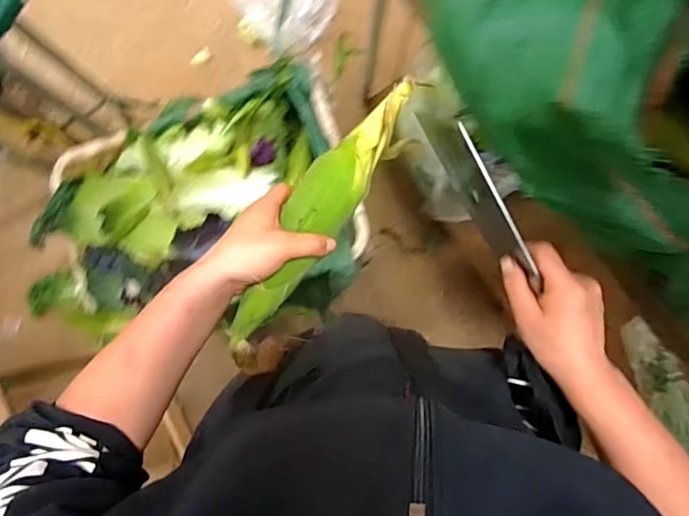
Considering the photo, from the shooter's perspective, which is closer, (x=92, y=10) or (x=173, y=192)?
(x=173, y=192)

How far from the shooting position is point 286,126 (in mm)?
1253

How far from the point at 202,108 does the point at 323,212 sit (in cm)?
74.5

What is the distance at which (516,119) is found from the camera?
0.639m

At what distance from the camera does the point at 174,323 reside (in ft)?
1.463

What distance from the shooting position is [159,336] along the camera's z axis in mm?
441

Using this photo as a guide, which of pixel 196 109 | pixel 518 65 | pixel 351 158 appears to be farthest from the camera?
pixel 196 109

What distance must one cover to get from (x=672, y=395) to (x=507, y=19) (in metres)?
0.862

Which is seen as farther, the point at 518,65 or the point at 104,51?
the point at 104,51

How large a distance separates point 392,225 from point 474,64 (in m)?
0.818

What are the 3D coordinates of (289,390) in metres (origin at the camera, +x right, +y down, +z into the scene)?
(-0.050, 0.116, 0.446)

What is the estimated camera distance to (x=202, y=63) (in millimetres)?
1531

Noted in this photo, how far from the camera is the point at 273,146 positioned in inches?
47.24

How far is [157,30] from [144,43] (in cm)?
5.6

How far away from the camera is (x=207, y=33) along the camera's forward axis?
153.1cm

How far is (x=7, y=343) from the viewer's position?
4.626 feet

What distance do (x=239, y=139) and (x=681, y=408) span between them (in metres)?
1.071

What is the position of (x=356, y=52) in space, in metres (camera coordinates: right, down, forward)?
(0.027, -0.609, 1.541)

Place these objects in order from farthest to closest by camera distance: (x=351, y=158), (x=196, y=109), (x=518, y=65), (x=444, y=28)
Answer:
(x=196, y=109) > (x=444, y=28) > (x=518, y=65) > (x=351, y=158)

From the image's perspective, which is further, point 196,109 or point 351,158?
point 196,109

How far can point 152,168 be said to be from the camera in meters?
1.129

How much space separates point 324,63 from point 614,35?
1.096m

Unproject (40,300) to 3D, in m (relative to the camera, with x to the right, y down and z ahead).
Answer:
(-0.880, 0.121, 1.392)
